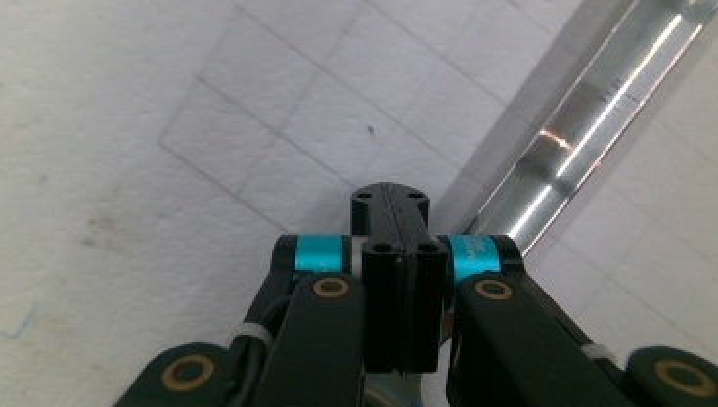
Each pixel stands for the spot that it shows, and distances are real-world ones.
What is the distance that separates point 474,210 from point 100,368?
118mm

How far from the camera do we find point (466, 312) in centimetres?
6.7

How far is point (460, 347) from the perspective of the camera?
0.070m

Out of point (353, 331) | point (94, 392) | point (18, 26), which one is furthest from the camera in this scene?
point (94, 392)

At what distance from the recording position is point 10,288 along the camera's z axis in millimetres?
118

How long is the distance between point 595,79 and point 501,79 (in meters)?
0.024

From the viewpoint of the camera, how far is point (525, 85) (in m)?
0.110

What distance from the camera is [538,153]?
0.374 feet

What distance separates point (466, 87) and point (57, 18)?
10.6 cm

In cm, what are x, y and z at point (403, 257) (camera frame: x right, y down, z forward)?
(0.8, 0.9, 7.4)

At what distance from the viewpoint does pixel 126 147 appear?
111 millimetres

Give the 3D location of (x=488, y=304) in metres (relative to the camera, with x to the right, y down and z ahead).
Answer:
(0.020, 0.016, 0.066)

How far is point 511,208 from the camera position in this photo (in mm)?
117

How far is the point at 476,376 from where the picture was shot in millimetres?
65

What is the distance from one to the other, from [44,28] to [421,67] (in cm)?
9.7

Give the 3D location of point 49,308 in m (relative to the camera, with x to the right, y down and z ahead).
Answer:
(-0.089, 0.030, 0.119)

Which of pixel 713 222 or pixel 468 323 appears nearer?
pixel 468 323

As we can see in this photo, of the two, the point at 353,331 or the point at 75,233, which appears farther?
the point at 75,233

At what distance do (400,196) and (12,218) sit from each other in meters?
0.107

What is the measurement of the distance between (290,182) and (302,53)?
0.110ft

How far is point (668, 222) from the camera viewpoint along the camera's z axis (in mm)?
118

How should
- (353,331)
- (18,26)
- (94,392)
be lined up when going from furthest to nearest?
(94,392) > (18,26) > (353,331)
